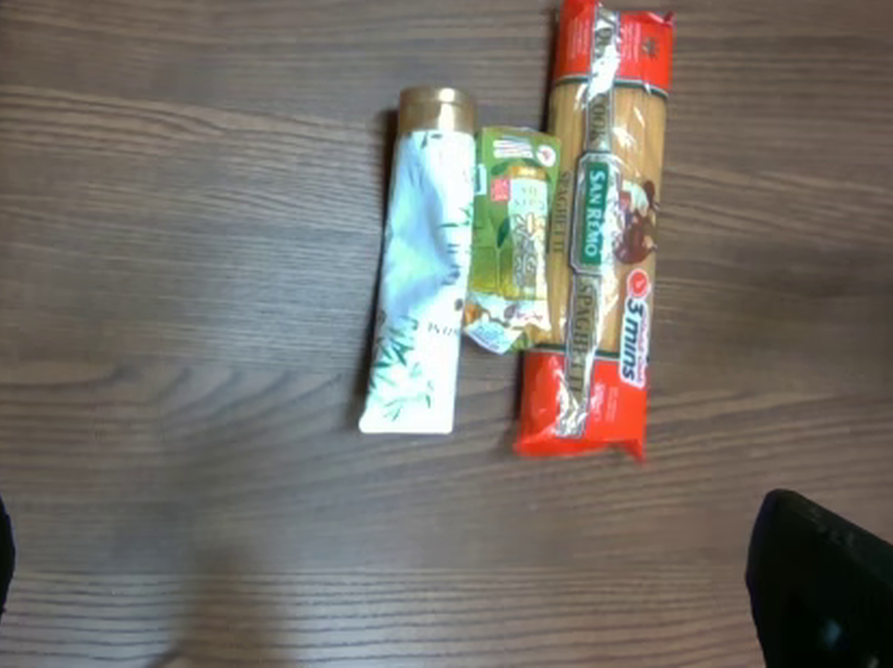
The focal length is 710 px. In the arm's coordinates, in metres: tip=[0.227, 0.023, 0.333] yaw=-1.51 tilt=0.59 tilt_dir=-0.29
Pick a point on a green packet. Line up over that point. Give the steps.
Green packet: at (507, 323)
Going straight down, the gripper lands at: (238, 386)
Gap right in the picture ≈ 0.158 m
Gap up in the picture ≈ 0.039 m
Picture right, in the arm's axes = (cos(yaw), sin(yaw)) = (cos(-1.51), sin(-1.51)) = (0.061, -0.998)
Picture up, in the arm's axes = (-sin(yaw), cos(yaw)) = (0.998, 0.061)
Move = gap right · picture right + gap up · picture up = 0.158 · (0.061, -0.998) + 0.039 · (0.998, 0.061) = (0.049, -0.155) m
Goal = tip + move = (0.227, 0.023) + (0.049, -0.155) = (0.276, -0.132) m
Distance to move = √(0.049² + (-0.155)²) = 0.163 m
Lined up before moving (within 0.02 m)? 0.163 ≥ 0.02, so no
